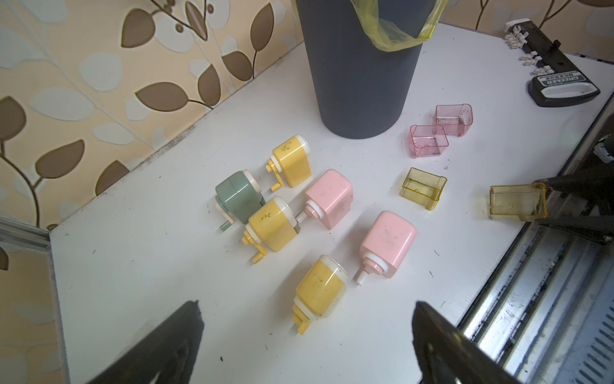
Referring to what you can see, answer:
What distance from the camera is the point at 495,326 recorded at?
280 mm

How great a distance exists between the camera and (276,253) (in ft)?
1.241

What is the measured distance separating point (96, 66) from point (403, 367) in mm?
732

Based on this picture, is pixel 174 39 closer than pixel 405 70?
No

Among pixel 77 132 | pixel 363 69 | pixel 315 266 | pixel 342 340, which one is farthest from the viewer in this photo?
pixel 77 132

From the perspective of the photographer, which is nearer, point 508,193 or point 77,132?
point 508,193

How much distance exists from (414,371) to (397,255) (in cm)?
14.2

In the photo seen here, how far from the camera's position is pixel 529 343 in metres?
0.266

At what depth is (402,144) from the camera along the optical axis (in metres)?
0.441

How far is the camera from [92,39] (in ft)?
1.356

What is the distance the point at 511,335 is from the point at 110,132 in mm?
820

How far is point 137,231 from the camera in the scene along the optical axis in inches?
18.03

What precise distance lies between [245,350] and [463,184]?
43.9 centimetres

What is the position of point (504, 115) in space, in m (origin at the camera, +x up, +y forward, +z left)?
(0.142, 0.428, -0.397)

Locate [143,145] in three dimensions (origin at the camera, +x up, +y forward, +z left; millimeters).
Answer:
(113, 565, 430)

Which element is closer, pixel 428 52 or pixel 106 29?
pixel 106 29

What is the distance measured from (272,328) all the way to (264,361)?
3.9 cm

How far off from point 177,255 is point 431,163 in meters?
0.516

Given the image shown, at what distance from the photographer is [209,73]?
583mm

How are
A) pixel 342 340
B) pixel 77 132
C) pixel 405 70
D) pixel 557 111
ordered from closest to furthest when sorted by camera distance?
pixel 342 340 < pixel 405 70 < pixel 557 111 < pixel 77 132

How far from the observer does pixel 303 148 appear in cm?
38.0

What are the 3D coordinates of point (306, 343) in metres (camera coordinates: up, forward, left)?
(-0.205, 0.308, 0.001)

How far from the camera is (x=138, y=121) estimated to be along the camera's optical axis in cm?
53.2
